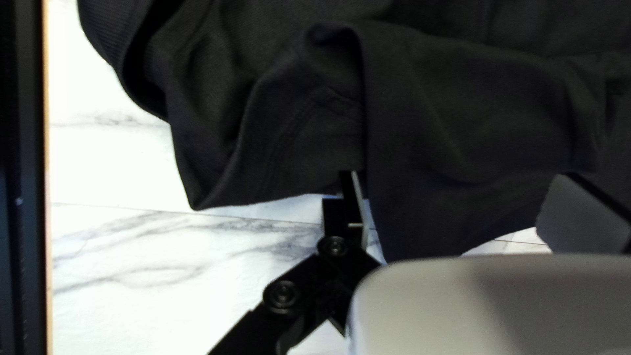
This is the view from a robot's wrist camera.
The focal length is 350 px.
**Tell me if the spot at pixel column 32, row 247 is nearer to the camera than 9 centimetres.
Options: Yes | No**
No

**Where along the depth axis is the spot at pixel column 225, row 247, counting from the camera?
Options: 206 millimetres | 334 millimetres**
206 millimetres

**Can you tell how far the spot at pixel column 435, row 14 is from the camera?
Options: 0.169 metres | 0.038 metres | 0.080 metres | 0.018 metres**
0.169 metres

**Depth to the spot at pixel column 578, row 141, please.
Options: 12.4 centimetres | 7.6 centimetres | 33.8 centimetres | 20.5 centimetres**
20.5 centimetres

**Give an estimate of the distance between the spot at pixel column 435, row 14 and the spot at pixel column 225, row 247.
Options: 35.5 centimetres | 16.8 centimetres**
16.8 centimetres

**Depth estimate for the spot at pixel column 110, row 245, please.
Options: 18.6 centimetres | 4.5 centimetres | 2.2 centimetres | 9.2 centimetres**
18.6 centimetres

